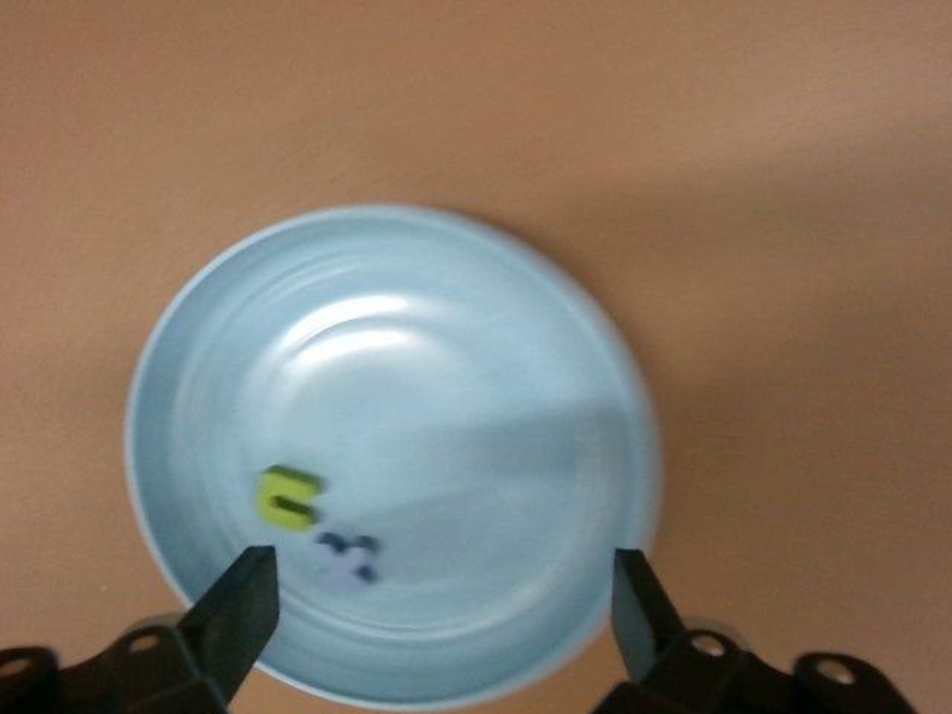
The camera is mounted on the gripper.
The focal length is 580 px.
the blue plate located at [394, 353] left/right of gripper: left
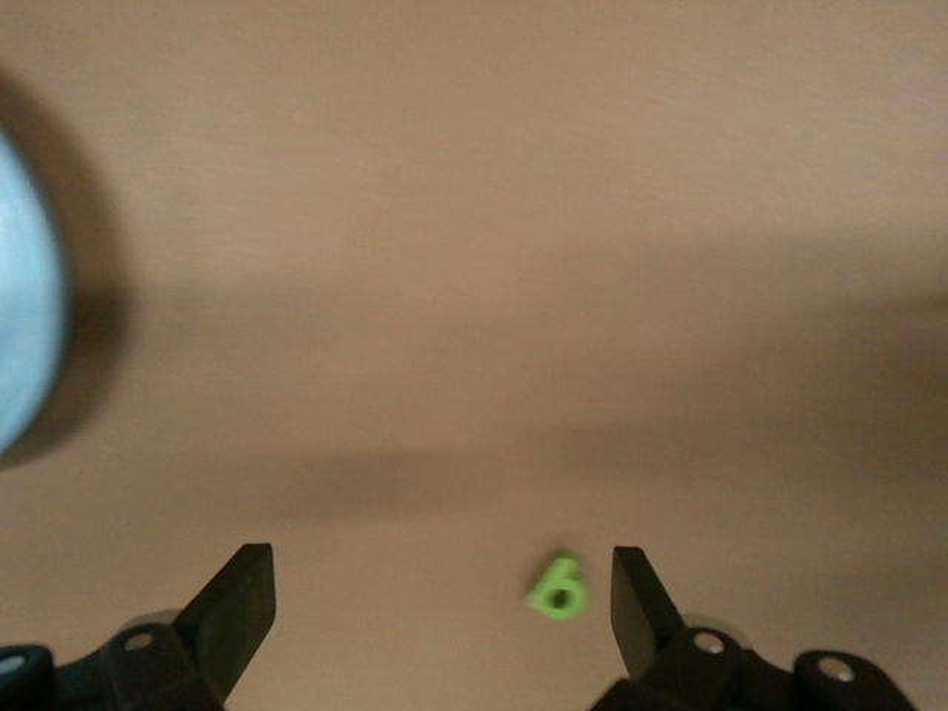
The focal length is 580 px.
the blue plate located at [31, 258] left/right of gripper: left
